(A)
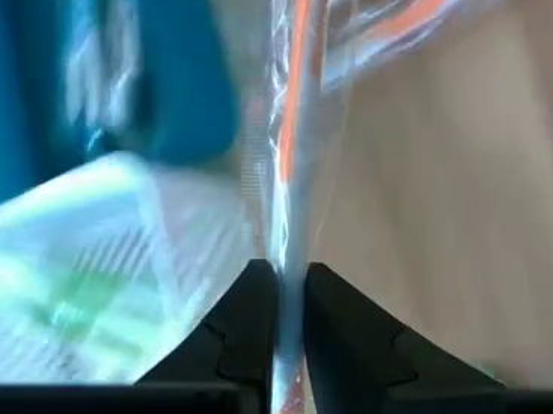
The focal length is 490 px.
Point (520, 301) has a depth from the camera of 203 millimeters.
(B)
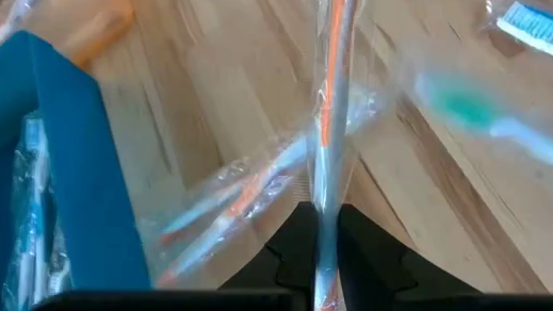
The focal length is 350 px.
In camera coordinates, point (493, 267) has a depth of 171 millimeters.
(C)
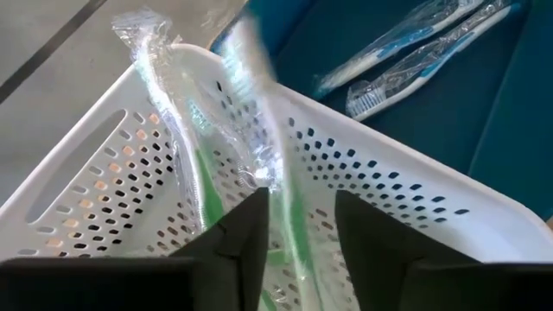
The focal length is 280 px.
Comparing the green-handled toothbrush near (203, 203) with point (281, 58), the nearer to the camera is the green-handled toothbrush near (203, 203).
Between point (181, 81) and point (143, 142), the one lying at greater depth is point (143, 142).
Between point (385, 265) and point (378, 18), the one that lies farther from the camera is point (378, 18).
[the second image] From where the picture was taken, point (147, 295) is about 36 millimeters away.
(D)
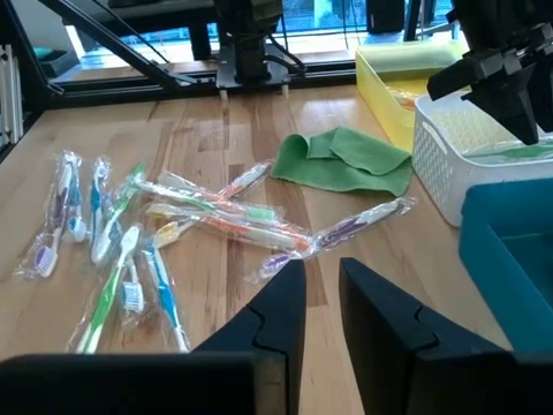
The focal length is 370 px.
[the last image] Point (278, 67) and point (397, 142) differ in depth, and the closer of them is point (397, 142).
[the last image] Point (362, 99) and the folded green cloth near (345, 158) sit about 196 millimeters from each other.
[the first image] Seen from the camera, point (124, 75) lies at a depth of 294 millimeters.
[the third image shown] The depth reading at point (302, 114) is 124 millimeters.
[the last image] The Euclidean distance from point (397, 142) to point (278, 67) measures 288 millimeters.
